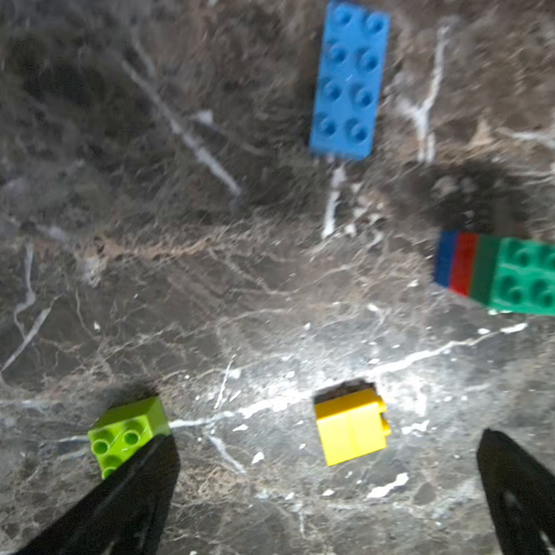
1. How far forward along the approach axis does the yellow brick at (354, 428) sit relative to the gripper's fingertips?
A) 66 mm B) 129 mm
A)
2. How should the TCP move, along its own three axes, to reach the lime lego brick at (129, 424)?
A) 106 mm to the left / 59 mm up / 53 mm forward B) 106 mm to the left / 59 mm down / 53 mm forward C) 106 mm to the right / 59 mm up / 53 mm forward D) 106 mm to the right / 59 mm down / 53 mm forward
B)
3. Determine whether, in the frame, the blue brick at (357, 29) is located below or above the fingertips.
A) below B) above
B)
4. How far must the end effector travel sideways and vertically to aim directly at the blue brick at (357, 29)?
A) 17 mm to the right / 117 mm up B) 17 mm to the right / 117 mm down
A)
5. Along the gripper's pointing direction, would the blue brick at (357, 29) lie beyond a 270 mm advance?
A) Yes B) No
B)
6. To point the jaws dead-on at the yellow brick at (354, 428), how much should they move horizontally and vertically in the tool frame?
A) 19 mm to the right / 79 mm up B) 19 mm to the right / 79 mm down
B)
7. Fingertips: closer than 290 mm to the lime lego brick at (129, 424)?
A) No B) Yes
B)
